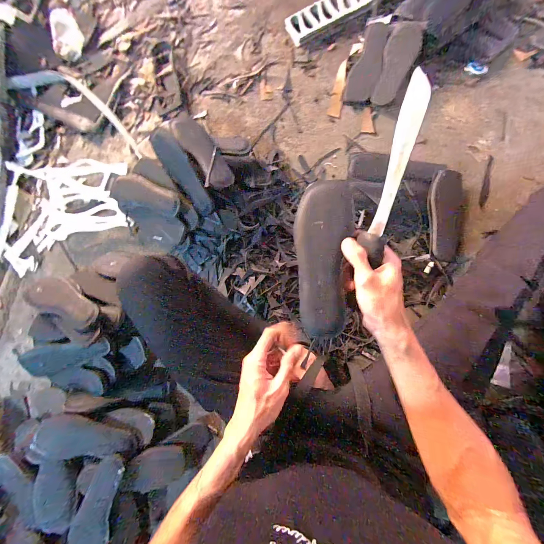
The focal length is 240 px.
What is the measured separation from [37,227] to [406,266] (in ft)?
3.868

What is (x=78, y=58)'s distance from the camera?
862 mm

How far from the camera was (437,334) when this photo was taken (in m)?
0.599

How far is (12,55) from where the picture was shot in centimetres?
82.5

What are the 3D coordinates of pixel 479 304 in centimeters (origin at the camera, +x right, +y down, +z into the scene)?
(48.1, 7.5, 56.1)

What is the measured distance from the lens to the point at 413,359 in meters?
0.307

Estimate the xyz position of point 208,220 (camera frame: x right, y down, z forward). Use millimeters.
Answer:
(-172, -139, 660)

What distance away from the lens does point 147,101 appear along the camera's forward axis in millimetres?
812

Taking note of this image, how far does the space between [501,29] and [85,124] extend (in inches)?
49.95

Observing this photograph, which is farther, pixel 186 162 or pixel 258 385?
pixel 186 162

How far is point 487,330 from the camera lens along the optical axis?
54.0 cm

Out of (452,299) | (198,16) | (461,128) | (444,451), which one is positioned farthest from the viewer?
(198,16)

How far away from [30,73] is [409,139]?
4.032ft

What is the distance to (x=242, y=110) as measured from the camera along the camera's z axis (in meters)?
0.754

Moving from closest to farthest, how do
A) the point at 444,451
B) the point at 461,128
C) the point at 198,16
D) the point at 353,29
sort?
the point at 444,451, the point at 461,128, the point at 353,29, the point at 198,16

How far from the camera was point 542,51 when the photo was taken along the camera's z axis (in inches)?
24.80

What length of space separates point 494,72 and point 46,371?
57.99 inches

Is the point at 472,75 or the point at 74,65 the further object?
the point at 74,65

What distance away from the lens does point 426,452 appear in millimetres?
323

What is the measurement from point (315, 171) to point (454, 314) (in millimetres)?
518

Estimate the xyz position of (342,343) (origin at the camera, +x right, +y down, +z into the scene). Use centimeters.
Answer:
(14.9, 15.2, 51.2)

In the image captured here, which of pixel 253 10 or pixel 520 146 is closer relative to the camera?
pixel 520 146

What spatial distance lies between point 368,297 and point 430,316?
1.360 feet
